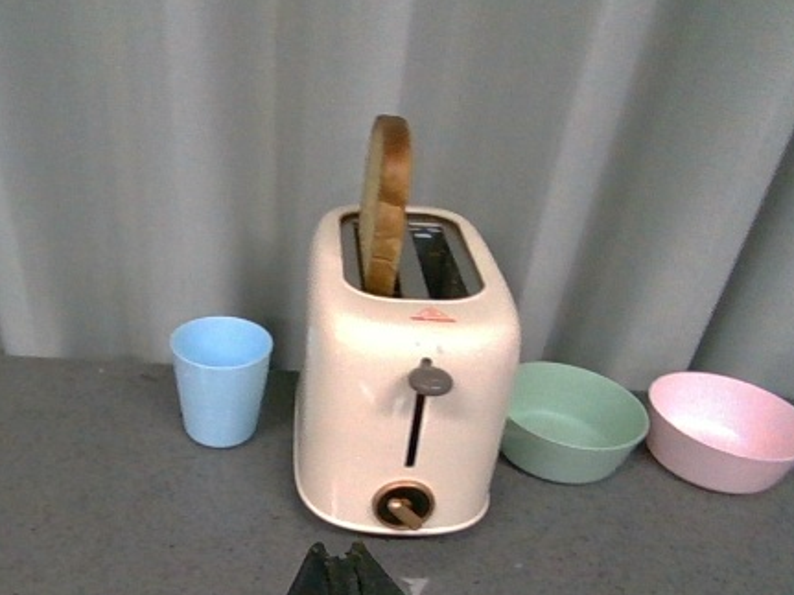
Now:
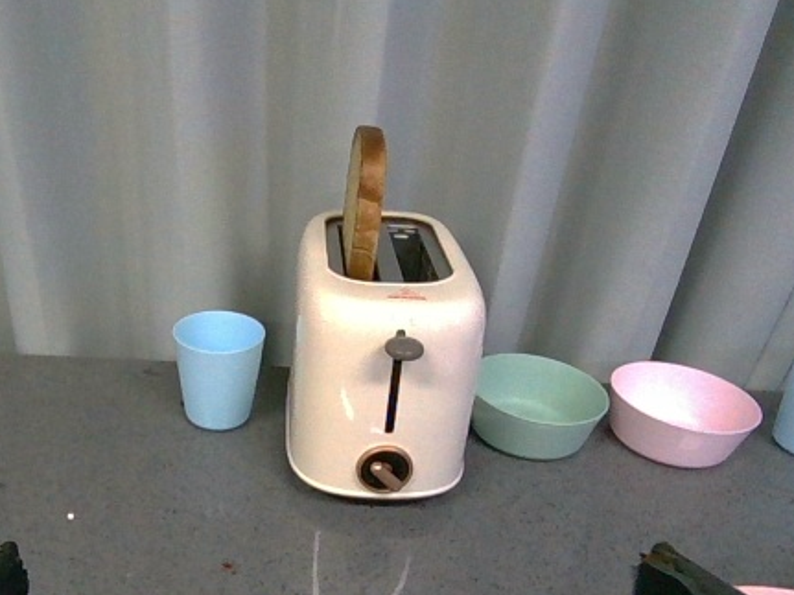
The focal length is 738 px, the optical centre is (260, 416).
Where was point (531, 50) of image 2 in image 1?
[574, 28]
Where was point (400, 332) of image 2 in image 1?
[426, 361]
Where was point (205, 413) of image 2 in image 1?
[206, 431]
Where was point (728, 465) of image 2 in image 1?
[777, 490]
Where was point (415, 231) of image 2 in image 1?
[439, 230]
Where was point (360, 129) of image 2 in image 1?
[380, 120]
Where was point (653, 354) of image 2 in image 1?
[693, 357]
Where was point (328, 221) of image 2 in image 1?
[343, 219]
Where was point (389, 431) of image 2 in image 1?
[410, 466]
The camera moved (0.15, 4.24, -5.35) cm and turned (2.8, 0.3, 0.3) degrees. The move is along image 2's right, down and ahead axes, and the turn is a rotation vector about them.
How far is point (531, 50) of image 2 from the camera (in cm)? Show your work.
Same point in image 1: (574, 28)
Lens distortion: small
With the camera's turn undone = (574, 28) rotated by (-2.8, -0.3, -0.3) degrees = (560, 72)
Shift in x = 560 - 531 = 29 px
Pixels from centre = 560 - 260 = 300 px
Depth = (focal length · move right - pixels from centre · move ahead) / shift = (738 · 0.15 - 300 · (-5.35)) / 29 = (110.7 - (-1605)) / 29 = 1715.7 / 29 = 59.2 cm
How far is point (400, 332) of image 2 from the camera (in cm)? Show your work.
Same point in image 1: (426, 361)
Lens distortion: small
With the camera's turn undone = (426, 361) rotated by (-2.8, -0.3, -0.3) degrees = (421, 396)
Shift in y = 396 - 332 = 64 px
Pixels from centre = 396 - 416 = -20 px
Depth = (focal length · move down - pixels from centre · move ahead) / shift = (738 · 4.24 - (-20) · (-5.35)) / 64 = (3129.12 - 107) / 64 = 3022.12 / 64 = 47.2 cm
